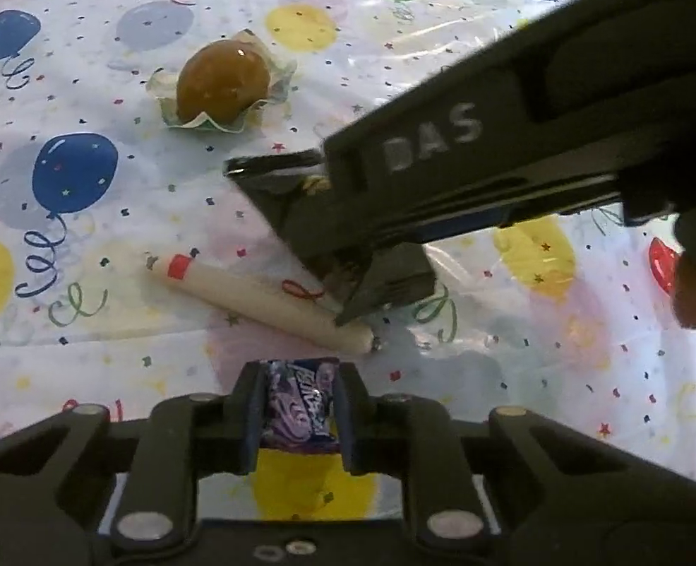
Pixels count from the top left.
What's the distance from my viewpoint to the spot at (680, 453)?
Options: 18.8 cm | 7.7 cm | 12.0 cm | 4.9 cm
18.8 cm
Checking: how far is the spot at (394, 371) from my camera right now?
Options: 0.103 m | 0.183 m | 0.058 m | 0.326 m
0.183 m
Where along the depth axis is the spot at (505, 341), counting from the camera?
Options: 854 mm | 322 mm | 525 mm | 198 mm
198 mm
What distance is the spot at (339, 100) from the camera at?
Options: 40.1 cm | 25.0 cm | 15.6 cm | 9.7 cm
25.0 cm
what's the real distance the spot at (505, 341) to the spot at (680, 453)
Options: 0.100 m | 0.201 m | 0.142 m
0.100 m
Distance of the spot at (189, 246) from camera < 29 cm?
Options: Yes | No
Yes
